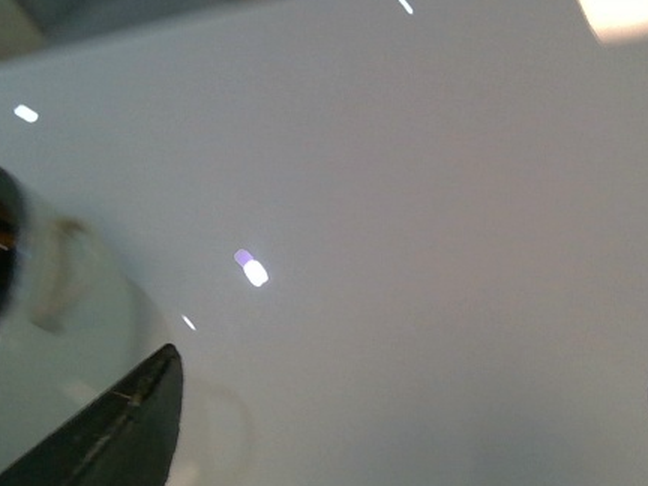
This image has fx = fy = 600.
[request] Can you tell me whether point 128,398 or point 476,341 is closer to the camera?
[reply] point 128,398
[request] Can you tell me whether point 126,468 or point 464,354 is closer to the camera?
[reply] point 126,468
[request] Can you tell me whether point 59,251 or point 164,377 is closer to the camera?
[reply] point 164,377
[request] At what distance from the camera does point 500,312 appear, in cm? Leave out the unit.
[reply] 43.3
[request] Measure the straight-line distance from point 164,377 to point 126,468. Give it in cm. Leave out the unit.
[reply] 1.5
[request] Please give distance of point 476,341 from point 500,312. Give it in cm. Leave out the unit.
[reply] 2.8
